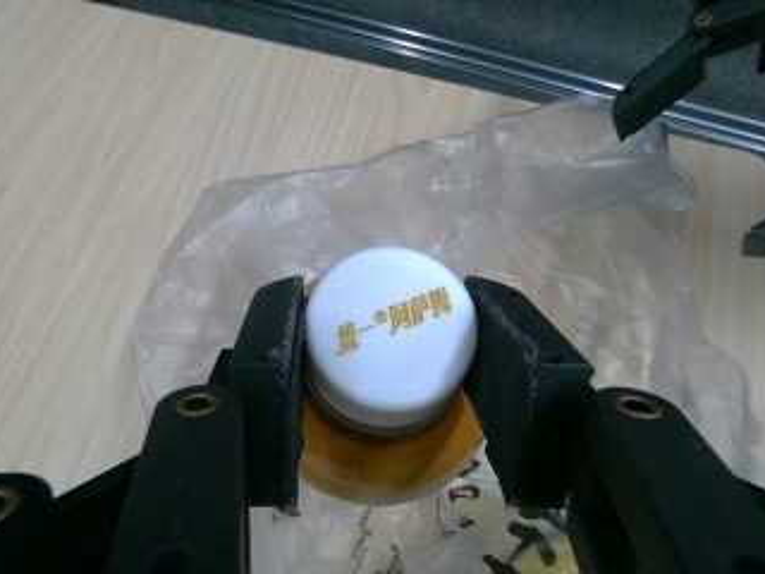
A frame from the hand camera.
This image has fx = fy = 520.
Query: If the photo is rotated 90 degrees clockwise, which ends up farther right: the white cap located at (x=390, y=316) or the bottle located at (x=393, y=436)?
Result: the white cap
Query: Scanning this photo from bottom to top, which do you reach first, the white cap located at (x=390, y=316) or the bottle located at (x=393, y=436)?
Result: the bottle
